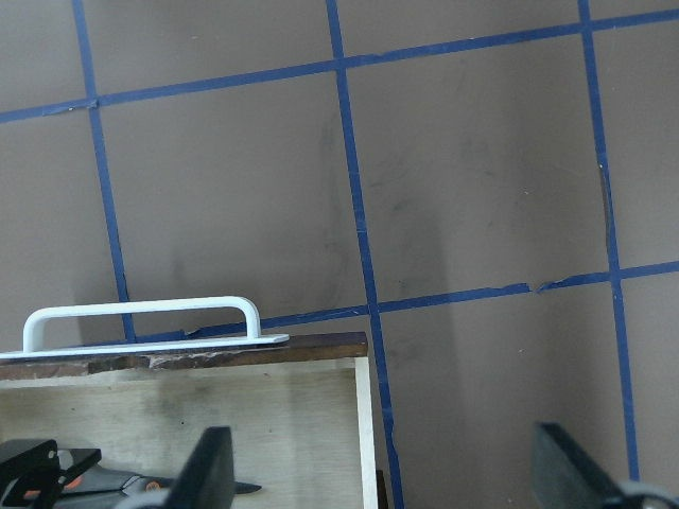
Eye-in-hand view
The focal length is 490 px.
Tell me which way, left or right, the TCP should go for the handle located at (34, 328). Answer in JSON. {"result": "left"}
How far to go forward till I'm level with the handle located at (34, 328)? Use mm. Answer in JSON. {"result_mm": 185}
